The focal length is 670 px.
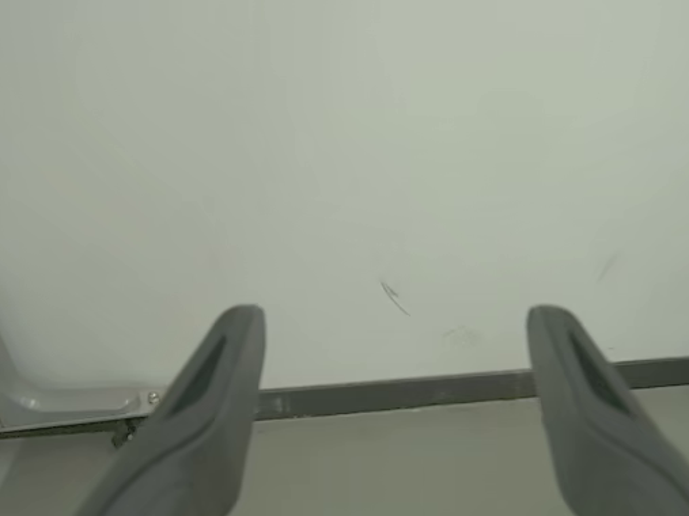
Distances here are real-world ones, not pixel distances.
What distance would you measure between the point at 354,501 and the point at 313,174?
1.293 feet

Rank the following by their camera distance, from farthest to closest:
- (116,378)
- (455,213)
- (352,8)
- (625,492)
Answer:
(116,378)
(455,213)
(352,8)
(625,492)

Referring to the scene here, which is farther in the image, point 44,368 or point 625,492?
point 44,368

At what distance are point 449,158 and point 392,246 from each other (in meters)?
0.132

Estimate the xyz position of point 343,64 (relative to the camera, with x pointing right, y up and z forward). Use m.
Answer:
(0.000, 0.210, 0.728)

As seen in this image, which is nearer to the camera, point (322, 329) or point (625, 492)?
point (625, 492)

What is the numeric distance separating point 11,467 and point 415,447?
0.528m

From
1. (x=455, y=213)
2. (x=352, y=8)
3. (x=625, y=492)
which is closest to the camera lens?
(x=625, y=492)

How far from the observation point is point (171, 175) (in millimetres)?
792

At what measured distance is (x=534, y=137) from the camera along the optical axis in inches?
29.80

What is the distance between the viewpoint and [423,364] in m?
0.910

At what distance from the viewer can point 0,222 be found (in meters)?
0.822

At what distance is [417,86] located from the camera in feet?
2.408

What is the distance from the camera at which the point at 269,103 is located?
75.1cm

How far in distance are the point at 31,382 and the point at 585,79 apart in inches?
31.64

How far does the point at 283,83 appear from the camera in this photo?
73.9 centimetres

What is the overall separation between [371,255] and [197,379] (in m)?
0.741

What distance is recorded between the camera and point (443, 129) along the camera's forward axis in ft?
2.481

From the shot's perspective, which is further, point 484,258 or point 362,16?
point 484,258

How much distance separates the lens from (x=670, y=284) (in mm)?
843

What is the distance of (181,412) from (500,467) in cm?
79.6

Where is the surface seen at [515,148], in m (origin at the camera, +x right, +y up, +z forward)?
(0.201, 0.129, 0.764)

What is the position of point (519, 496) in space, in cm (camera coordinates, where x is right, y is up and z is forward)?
(21.1, -28.7, 77.4)
